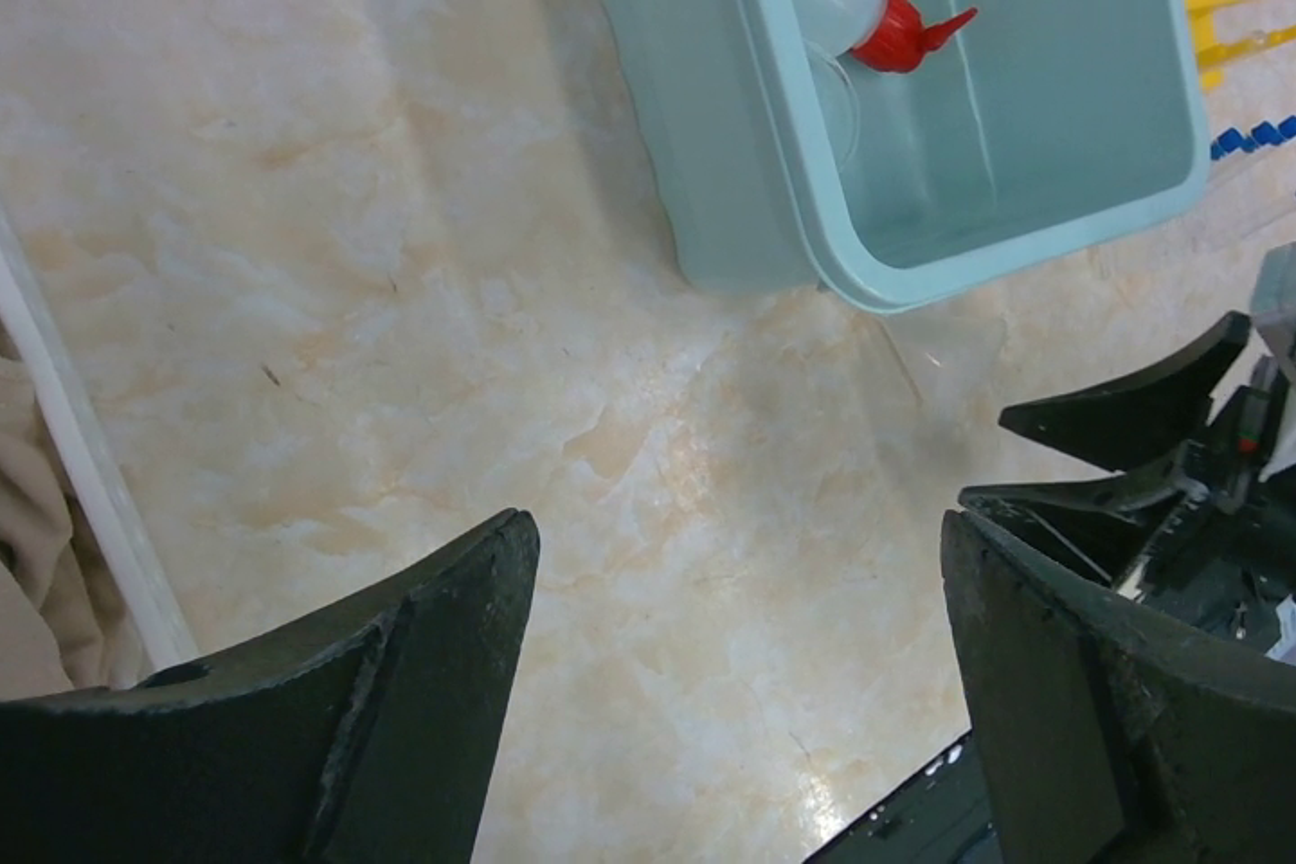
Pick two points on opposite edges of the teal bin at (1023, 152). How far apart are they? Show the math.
Actual span ~ 23.6 cm
Opposite edges: (652, 156), (1206, 156)
Apparent span = 1206 - 652 = 554 px
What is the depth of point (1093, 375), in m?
0.517
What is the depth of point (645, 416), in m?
0.359
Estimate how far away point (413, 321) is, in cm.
31.0
